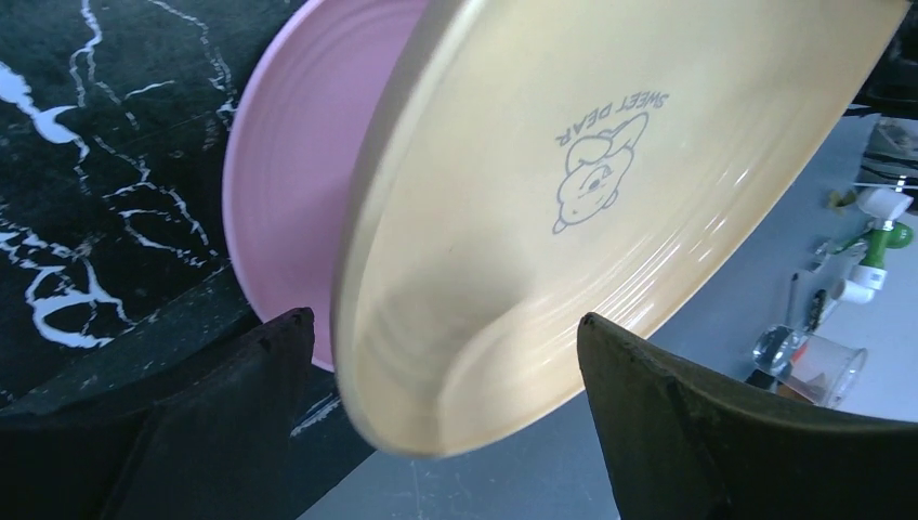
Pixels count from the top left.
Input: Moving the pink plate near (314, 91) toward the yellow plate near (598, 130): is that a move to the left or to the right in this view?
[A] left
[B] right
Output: [B] right
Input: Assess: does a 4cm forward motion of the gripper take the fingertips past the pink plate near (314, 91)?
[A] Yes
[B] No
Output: [B] No
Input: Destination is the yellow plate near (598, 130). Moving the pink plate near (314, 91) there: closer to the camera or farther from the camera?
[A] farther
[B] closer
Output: [B] closer
